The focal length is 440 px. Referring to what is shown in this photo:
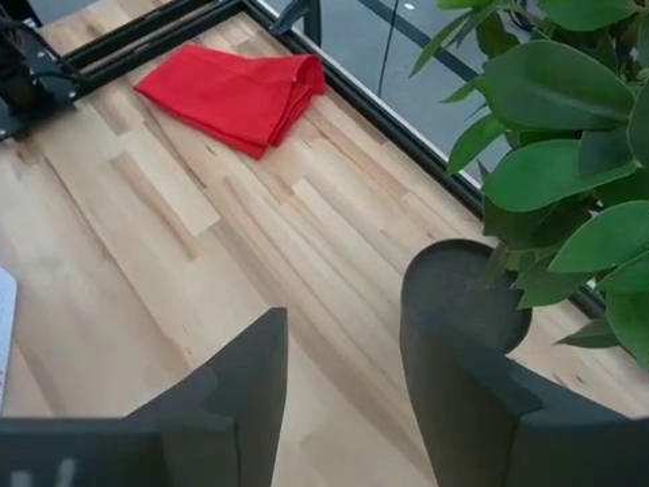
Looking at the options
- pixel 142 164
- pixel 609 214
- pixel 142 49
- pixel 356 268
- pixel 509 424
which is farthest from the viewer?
pixel 142 49

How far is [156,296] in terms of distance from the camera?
20.10 inches

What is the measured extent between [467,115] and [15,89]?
1522 millimetres

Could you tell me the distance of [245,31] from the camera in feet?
2.31

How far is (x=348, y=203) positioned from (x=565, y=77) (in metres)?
0.43

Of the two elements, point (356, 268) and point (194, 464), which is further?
point (356, 268)

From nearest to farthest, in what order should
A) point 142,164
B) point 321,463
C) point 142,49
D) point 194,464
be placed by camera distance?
point 194,464 → point 321,463 → point 142,164 → point 142,49

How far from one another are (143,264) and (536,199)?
48.0 cm

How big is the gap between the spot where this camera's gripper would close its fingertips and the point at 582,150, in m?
0.10

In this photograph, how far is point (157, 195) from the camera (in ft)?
1.88

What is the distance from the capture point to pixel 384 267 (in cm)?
53.3

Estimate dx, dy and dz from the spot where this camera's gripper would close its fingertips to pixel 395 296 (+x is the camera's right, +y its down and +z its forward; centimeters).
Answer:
(7.6, 4.3, 40.7)

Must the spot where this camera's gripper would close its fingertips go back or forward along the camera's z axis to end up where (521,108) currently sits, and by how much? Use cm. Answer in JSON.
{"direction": "forward", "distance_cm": 4.2}

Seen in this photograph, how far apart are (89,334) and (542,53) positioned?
51.2cm

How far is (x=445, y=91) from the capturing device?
1775 mm

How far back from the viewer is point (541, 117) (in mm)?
148

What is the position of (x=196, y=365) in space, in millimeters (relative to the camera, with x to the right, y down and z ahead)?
(-141, 135, 477)

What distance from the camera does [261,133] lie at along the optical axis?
1.941 feet

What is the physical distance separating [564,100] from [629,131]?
25 millimetres

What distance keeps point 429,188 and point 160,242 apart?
0.35 meters

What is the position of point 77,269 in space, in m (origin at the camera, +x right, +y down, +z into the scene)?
(-0.302, 0.032, 0.524)

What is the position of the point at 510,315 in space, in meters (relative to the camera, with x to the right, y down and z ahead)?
(0.174, 0.068, 0.419)

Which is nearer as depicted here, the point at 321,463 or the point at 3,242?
the point at 321,463

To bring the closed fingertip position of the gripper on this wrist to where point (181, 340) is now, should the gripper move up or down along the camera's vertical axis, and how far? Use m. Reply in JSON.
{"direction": "down", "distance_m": 0.090}

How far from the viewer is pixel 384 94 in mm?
1753

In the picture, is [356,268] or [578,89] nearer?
[578,89]

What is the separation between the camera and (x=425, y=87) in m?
1.78
